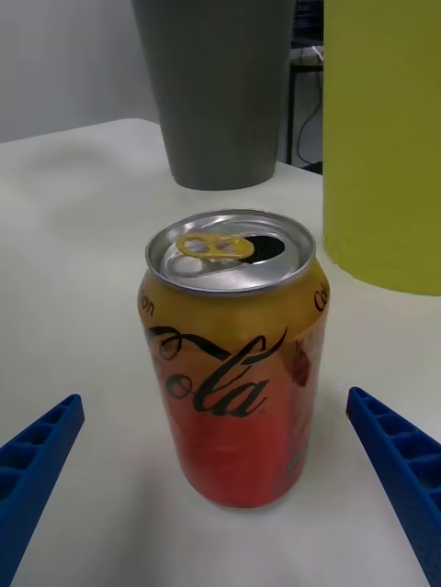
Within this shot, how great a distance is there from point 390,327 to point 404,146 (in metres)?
0.127

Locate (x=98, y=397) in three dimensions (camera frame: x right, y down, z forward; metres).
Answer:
(-0.076, 0.065, 0.232)

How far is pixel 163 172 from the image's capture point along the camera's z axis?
24.12 inches

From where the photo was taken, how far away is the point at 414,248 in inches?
10.68

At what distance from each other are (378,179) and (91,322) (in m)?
0.246

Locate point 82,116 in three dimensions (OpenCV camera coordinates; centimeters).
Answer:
(-55.0, -74.0, 146.5)

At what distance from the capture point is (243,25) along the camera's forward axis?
1.237 feet

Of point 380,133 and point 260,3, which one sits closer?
point 380,133

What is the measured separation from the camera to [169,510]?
17.4cm

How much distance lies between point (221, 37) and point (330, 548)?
453 mm

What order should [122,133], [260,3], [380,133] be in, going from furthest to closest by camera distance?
[122,133] → [260,3] → [380,133]

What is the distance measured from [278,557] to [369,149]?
25.4 centimetres

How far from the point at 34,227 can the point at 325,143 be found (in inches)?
14.18

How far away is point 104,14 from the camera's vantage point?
4.391 ft

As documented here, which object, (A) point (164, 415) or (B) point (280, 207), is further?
(B) point (280, 207)

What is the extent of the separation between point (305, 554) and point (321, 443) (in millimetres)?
56

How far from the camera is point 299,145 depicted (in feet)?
8.088

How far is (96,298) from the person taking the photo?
321mm

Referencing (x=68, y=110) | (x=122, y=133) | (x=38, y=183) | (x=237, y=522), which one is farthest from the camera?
(x=68, y=110)

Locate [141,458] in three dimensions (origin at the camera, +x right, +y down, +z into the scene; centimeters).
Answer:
(-4.1, 8.9, 19.7)

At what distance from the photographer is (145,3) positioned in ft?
1.293

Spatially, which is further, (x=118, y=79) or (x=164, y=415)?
(x=118, y=79)

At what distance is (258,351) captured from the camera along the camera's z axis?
10.9cm
